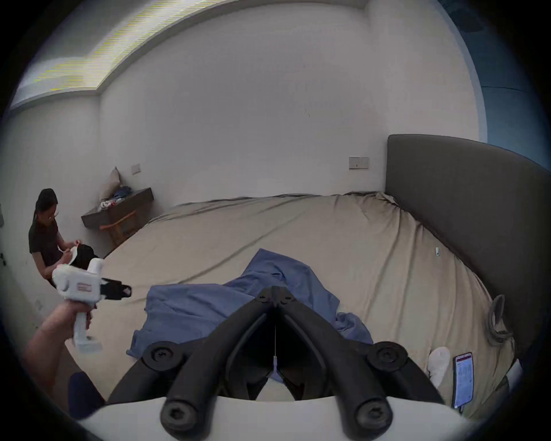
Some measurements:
Along the camera's viewing axis, the surface at (x=164, y=263) is 623 millimetres out.
In terms of distance to the camera, between the surface at (x=380, y=173) and the surface at (x=394, y=289) the larger belongs to the surface at (x=380, y=173).
Straight-line distance, the surface at (x=380, y=173) to the surface at (x=394, y=289): 1079 millimetres.
The camera is separated from the surface at (x=137, y=191) by 1317 millimetres.
Measured from the camera, the surface at (x=348, y=168) is 1157 millimetres away.
Judging by eye, the surface at (x=248, y=163) is 1221 millimetres from the camera.
Seen from the camera, the surface at (x=313, y=176) lies at a depth of 1217 millimetres.
